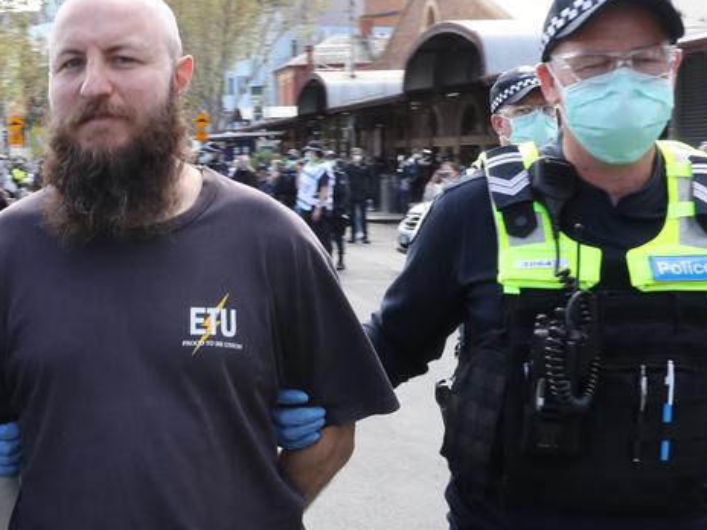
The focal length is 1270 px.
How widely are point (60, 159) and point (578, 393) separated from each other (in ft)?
3.40

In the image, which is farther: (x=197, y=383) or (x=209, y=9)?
(x=209, y=9)

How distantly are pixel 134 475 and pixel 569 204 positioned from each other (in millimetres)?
1062

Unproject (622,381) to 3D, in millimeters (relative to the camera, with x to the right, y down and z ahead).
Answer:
(495, 220, 2456)

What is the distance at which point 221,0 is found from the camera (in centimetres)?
5758

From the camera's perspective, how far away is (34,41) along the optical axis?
47.1 m

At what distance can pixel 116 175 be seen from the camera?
213cm

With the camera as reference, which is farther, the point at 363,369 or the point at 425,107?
the point at 425,107

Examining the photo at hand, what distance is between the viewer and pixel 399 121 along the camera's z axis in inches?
1665

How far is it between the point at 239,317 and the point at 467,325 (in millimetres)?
691

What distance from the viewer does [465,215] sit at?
2.66 metres

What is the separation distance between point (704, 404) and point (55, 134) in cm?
130

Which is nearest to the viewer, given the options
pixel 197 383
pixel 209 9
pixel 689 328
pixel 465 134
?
pixel 197 383

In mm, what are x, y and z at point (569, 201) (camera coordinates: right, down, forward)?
(416, -122, 2592)

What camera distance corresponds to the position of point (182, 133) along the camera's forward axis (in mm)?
2267

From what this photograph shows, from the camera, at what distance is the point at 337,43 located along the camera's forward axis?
247 feet

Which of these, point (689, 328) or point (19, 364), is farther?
point (689, 328)

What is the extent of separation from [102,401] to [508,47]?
29.1 meters

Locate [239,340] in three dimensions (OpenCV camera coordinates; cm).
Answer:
(-19, 13, 215)

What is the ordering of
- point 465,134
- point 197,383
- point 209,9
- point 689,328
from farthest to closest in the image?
point 209,9 > point 465,134 > point 689,328 > point 197,383

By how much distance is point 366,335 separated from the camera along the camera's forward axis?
2.40 metres

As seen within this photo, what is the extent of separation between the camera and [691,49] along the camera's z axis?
19835 mm

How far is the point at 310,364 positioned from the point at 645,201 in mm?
777
